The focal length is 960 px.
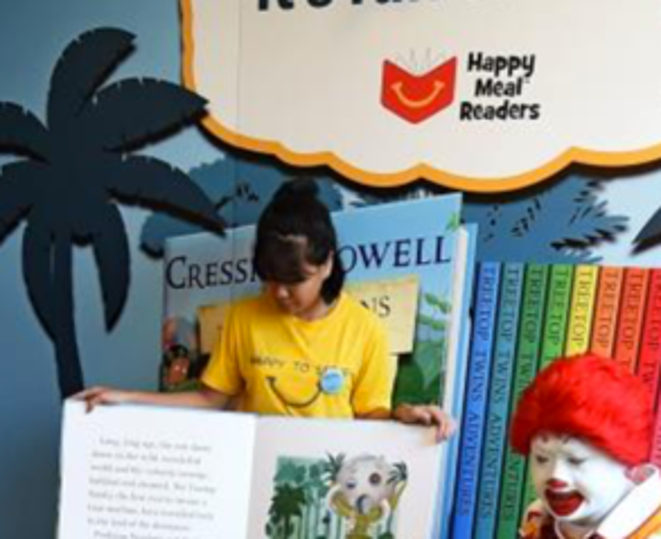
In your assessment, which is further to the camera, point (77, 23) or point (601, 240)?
point (77, 23)

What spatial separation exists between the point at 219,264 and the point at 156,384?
419mm

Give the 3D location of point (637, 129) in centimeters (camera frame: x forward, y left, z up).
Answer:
(227, -73, 33)

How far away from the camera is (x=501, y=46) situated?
240 cm

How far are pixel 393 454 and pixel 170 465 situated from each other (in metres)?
0.60

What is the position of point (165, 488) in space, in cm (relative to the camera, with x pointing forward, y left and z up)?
(250, 42, -57)

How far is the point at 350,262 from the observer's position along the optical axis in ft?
8.35

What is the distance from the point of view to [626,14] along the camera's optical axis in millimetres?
2267

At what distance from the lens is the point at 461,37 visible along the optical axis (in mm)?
2442

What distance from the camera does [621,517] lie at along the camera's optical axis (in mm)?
1881

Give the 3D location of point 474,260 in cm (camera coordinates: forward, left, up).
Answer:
(244, -37, 2)

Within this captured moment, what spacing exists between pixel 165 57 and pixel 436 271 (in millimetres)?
1003

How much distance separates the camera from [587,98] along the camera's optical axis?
91.3 inches

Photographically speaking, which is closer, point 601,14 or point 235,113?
point 601,14

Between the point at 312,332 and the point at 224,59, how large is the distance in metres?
0.80

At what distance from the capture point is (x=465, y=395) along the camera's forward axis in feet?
8.00

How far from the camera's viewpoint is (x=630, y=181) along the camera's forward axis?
2275 millimetres

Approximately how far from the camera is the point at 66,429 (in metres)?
2.56

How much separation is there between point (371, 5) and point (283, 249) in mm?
677

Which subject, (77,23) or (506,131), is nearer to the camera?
(506,131)

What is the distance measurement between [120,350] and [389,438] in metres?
0.97
